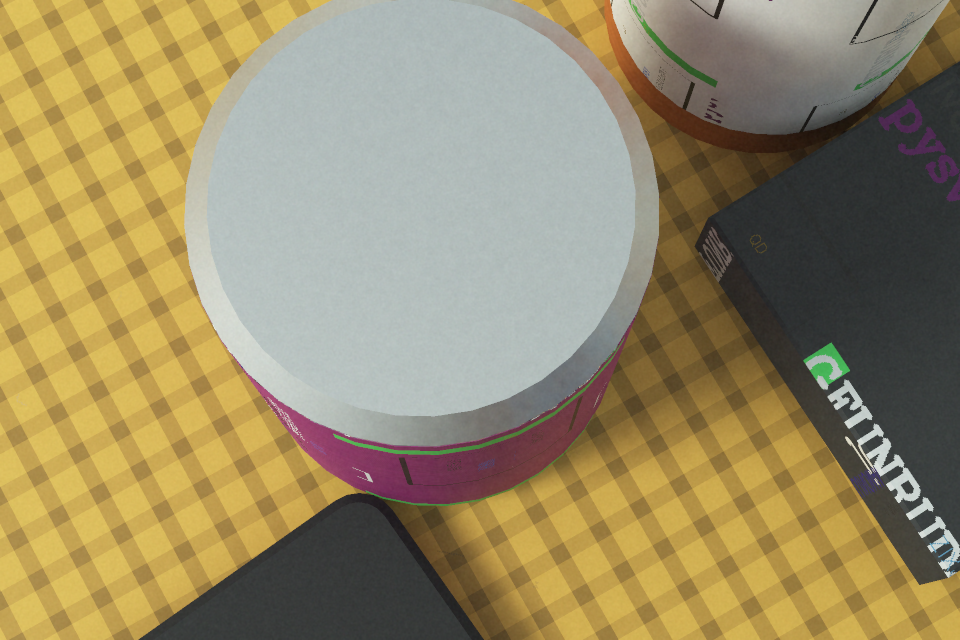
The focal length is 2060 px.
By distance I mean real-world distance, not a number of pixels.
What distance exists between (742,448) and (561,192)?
0.395ft

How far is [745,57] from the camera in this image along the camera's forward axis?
373 mm

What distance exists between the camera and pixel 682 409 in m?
0.42

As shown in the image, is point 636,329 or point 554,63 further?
point 636,329

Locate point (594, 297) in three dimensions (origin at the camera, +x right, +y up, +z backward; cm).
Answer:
(1.7, 0.3, -31.4)

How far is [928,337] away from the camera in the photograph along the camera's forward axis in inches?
15.62

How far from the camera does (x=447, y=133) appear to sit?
1.047 feet

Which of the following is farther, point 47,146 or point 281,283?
point 47,146

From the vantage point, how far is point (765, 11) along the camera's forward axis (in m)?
0.35

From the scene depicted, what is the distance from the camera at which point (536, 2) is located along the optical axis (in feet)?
1.44

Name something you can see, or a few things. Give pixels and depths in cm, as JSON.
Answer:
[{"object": "can", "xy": [424, 239], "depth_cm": 31.6}]

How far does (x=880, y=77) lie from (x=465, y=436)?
0.13 meters

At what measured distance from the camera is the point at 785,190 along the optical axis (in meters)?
0.40

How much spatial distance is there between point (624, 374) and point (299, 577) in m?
0.08

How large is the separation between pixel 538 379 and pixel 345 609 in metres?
0.11

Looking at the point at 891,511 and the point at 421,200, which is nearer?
the point at 421,200

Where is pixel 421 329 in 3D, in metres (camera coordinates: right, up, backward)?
(-0.009, -0.001, -0.313)

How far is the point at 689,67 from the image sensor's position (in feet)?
1.29
